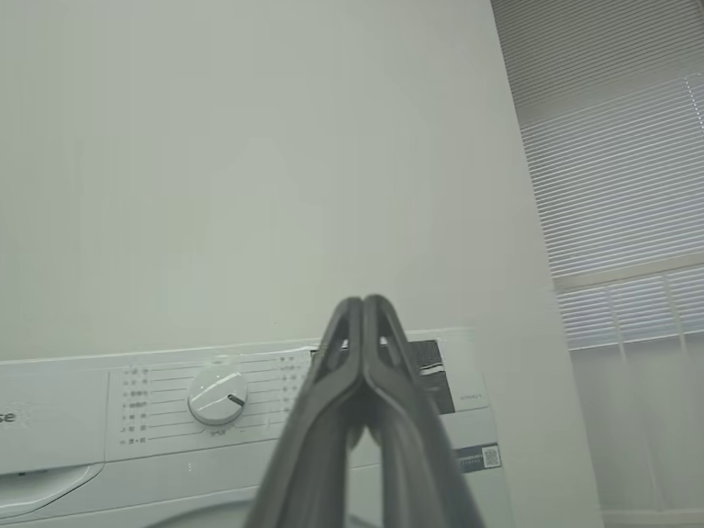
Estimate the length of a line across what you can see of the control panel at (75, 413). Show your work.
True span ≈ 9.5 cm
Edges: (71, 358), (80, 465)
Apparent span = √((80 − 71)² + (465 − 358)²) = 107 px
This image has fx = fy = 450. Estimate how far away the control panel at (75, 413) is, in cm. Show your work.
Distance = focal length × true span / apparent span = 450 × 9.5 / 107 = 40.0 cm
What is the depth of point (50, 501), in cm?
37.4
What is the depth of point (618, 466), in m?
1.77
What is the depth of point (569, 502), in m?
1.20
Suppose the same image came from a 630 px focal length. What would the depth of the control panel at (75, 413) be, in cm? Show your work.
Distance = focal length × true span / apparent span = 630 × 9.5 / 107 = 55.9 cm
